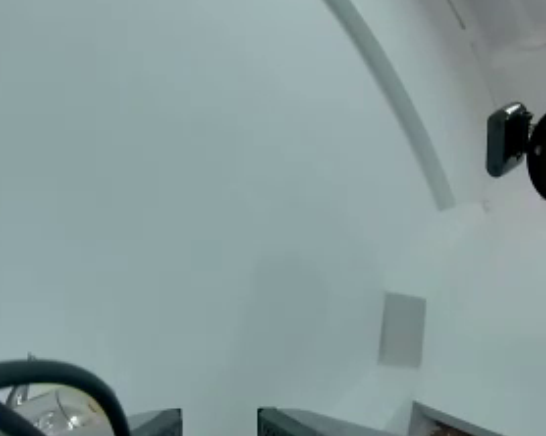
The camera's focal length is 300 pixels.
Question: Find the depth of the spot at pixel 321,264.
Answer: about 78.0 cm

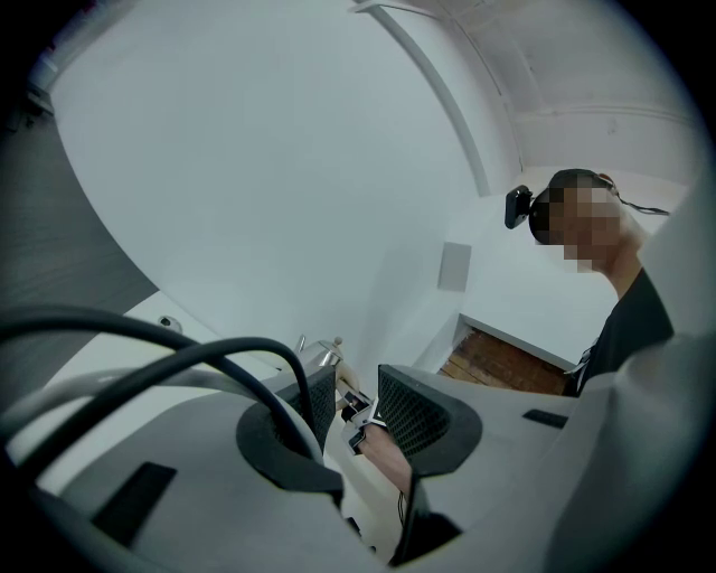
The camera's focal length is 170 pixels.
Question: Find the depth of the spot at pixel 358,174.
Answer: about 48.9 cm

